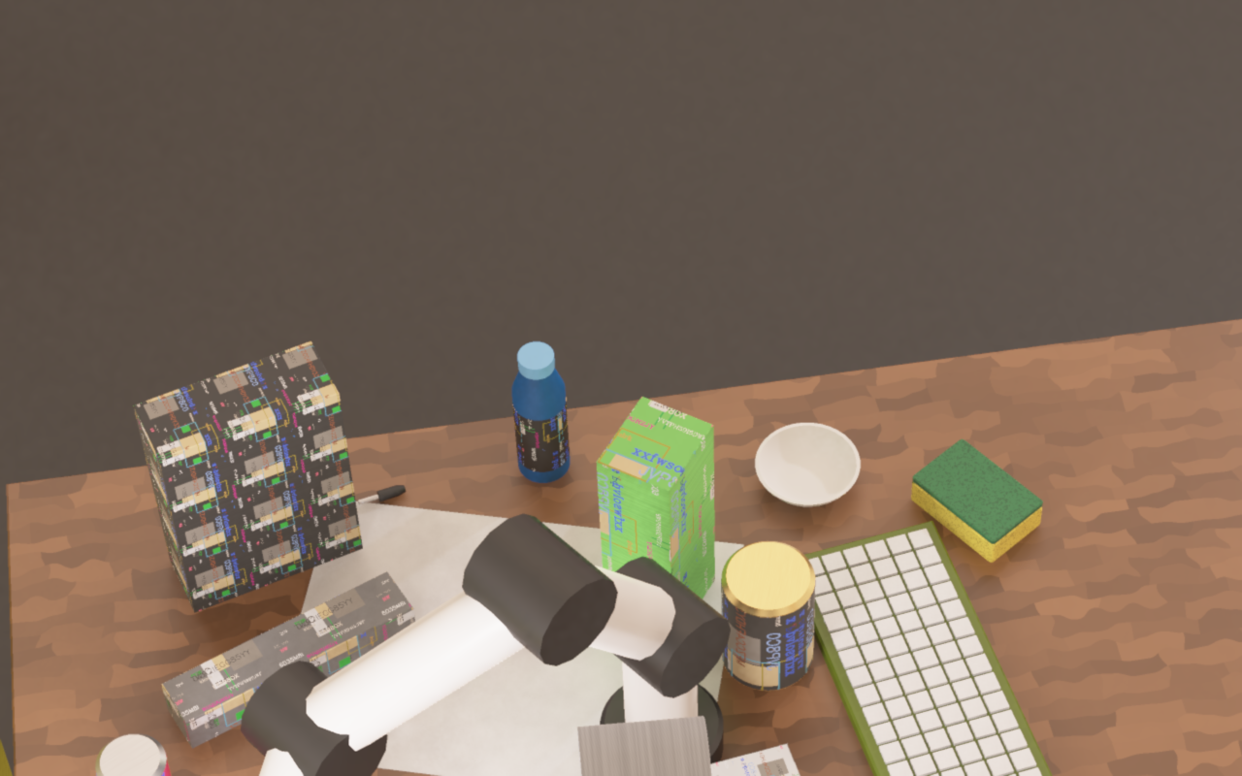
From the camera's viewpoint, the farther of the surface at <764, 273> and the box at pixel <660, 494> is the surface at <764, 273>.
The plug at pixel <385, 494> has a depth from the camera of 2.62 m.
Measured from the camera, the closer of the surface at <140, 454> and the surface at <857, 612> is the surface at <857, 612>.
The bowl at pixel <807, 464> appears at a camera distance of 2.63 m.
